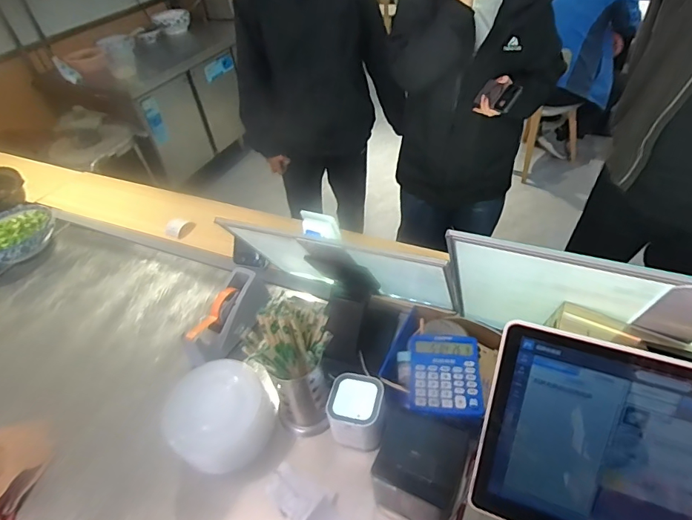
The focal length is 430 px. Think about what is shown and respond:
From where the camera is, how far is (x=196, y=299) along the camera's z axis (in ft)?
3.636

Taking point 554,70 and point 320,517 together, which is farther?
point 554,70

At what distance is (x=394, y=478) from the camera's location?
2.113 ft

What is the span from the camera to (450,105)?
1.190m

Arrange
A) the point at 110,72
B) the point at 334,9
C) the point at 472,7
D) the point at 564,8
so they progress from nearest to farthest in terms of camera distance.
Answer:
1. the point at 472,7
2. the point at 334,9
3. the point at 564,8
4. the point at 110,72

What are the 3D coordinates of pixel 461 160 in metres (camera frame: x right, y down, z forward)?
(0.361, -0.311, 1.324)

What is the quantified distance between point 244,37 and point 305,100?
264mm

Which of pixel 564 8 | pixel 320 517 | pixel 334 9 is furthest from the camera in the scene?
pixel 564 8

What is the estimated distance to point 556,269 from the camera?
53.5cm

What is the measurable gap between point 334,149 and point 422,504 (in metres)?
1.265

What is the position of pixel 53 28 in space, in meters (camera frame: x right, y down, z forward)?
(-1.516, -1.203, 2.276)

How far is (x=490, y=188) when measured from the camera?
56.59 inches

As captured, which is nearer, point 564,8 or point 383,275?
point 383,275

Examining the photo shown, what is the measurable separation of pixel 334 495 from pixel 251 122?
1331mm

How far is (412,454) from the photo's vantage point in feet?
2.178

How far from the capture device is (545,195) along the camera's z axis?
7.485 feet

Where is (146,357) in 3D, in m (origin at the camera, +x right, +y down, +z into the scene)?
(-0.440, 0.214, 0.993)

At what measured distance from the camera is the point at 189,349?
2.956 feet

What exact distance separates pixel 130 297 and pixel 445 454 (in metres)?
0.865

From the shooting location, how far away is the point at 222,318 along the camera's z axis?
3.113 feet

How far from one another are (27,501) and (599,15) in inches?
103.24

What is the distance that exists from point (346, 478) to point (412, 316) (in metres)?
0.327
